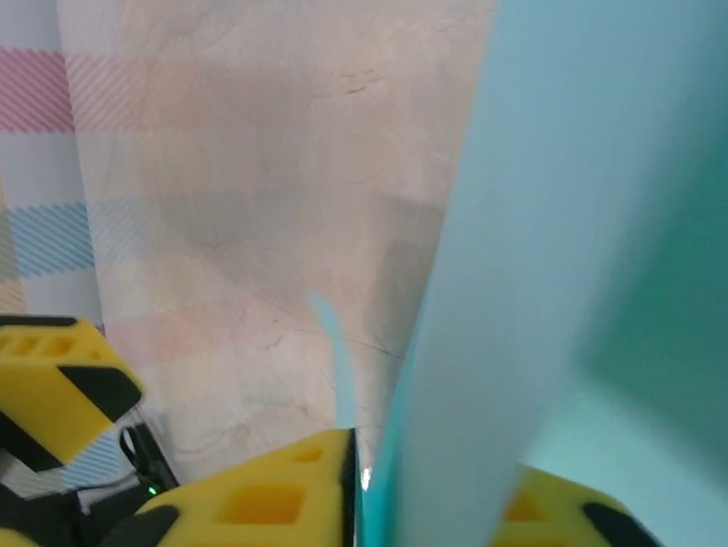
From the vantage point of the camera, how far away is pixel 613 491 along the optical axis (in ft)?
0.331

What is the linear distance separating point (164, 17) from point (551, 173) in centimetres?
24.4

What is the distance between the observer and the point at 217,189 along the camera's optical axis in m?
0.241

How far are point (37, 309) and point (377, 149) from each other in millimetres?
646

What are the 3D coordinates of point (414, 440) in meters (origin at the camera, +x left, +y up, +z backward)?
(-0.009, -0.028, -0.082)

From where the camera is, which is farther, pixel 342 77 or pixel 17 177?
pixel 17 177

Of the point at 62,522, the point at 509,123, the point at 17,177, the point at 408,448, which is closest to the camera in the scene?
the point at 408,448

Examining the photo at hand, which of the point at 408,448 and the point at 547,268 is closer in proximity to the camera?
the point at 408,448

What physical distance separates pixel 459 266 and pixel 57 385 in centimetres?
13.8

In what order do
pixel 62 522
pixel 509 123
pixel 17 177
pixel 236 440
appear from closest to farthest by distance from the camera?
pixel 509 123
pixel 236 440
pixel 62 522
pixel 17 177

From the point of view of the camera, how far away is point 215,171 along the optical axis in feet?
0.784

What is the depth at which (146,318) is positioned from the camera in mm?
420

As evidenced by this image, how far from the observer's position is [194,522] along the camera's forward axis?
0.060 metres

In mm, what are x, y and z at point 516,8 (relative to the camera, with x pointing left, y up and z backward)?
(-31, 54, -98)

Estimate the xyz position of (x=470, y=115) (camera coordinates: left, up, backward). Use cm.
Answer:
(-2.5, 3.6, -11.2)

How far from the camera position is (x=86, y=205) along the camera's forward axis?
24.42 inches

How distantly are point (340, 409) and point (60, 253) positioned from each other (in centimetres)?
58.0

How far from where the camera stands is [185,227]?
29.1 centimetres

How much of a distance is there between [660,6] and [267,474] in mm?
96

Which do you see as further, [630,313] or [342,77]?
[342,77]

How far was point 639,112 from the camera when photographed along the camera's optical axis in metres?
0.083

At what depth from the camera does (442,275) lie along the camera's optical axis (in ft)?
0.424
